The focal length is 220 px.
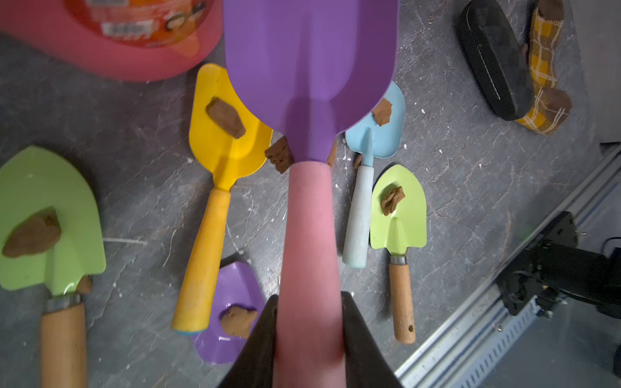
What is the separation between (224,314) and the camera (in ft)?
0.679

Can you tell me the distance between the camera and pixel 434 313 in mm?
300

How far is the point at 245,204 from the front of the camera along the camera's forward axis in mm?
213

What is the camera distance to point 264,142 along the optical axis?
0.210m

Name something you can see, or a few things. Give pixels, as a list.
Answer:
- purple trowel [309, 67]

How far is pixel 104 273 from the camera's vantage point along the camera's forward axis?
0.181 m

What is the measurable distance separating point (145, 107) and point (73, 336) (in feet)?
0.562

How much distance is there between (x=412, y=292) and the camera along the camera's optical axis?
0.286 metres

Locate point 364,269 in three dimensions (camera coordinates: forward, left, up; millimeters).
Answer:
(261, -66, -95)

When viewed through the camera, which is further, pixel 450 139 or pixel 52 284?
pixel 450 139

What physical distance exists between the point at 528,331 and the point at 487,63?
416mm

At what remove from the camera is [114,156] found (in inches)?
7.04

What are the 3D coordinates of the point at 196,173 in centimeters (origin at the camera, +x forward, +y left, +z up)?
(19.8, 10.3, 1.0)

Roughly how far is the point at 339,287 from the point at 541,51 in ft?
1.649

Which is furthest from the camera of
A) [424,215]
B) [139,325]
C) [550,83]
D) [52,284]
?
[550,83]

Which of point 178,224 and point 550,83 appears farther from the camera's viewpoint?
point 550,83

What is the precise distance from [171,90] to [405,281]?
0.980ft

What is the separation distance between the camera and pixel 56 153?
16.7 centimetres
